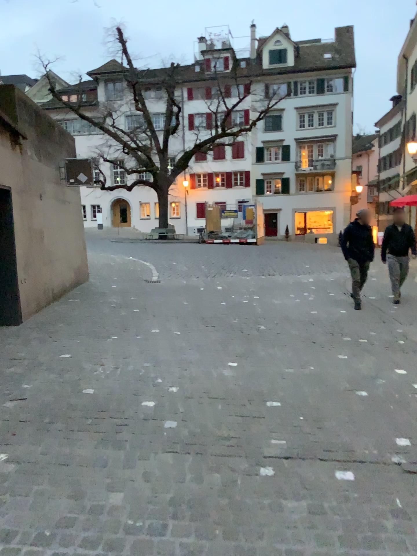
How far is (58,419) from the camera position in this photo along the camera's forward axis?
10.4 ft

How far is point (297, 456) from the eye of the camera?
2709 mm

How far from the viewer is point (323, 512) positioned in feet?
7.13

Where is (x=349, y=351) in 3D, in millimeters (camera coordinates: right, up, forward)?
(1516, -853, 4895)

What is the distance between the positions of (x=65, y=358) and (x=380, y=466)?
3.13 m

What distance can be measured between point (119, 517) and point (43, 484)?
509 mm

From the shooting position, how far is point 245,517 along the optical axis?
2139 millimetres

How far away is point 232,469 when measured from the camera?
101 inches

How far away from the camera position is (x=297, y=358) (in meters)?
4.68

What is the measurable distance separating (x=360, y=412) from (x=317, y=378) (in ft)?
2.51

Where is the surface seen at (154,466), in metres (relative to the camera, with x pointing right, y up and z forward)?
(-0.30, -1.09, 2.56)

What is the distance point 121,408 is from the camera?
3.37 metres

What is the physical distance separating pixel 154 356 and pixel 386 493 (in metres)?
2.80

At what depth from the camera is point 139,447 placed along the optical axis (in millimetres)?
2783

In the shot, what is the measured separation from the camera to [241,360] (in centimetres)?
460

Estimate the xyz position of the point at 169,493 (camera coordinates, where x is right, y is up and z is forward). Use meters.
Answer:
(-0.19, -1.12, 2.32)

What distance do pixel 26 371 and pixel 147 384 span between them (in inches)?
47.2
